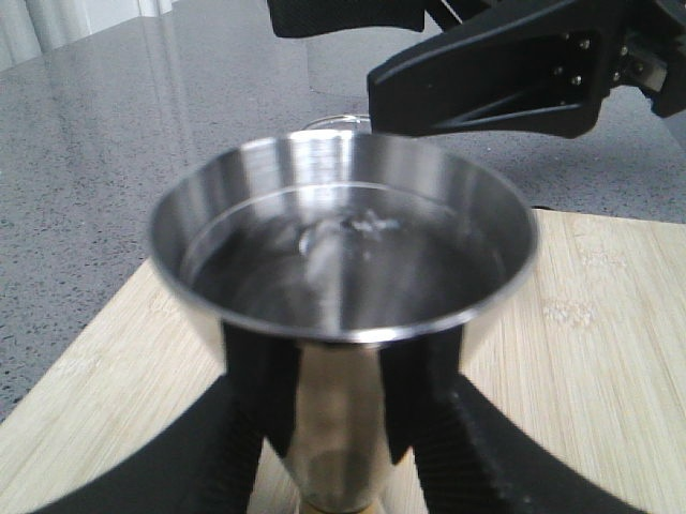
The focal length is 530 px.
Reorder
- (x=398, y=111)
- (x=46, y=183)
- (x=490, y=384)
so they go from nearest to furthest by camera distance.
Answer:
(x=398, y=111)
(x=490, y=384)
(x=46, y=183)

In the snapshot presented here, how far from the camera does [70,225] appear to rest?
30.8cm

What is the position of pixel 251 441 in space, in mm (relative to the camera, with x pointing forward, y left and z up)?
(95, 16, -37)

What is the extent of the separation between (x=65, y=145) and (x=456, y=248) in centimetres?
39.0

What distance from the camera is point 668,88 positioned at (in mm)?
159

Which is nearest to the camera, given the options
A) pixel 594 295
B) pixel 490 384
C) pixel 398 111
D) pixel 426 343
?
pixel 426 343

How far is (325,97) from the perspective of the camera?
19.31 inches

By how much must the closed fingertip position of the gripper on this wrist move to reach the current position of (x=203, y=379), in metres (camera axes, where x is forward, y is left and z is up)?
(0.075, 0.050, -0.019)

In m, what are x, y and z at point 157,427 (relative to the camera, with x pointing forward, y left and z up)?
(0.174, 0.061, -0.063)

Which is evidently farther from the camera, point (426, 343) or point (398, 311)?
point (398, 311)

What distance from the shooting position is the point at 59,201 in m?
0.33

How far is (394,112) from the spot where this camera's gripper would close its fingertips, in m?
0.08

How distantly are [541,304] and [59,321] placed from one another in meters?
0.21

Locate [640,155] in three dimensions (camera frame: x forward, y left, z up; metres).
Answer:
(0.390, -0.217, 0.058)

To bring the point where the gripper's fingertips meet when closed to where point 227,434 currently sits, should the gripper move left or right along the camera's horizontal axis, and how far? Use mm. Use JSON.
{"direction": "left", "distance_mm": 17}

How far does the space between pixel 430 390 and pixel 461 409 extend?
2.1cm

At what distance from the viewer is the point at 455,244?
89 millimetres

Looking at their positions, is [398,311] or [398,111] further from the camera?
[398,111]

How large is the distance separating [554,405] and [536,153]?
0.828 feet

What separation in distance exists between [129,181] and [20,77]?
274 millimetres

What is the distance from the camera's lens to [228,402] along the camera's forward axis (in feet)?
0.29

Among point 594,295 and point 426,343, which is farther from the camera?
point 594,295

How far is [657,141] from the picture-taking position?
41.0 cm

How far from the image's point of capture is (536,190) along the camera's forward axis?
0.35 meters

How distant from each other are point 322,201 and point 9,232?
27.5cm

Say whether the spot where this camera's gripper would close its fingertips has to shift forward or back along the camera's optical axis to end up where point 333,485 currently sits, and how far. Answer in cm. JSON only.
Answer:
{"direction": "back", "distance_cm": 2.7}

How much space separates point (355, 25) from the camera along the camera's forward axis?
0.737ft
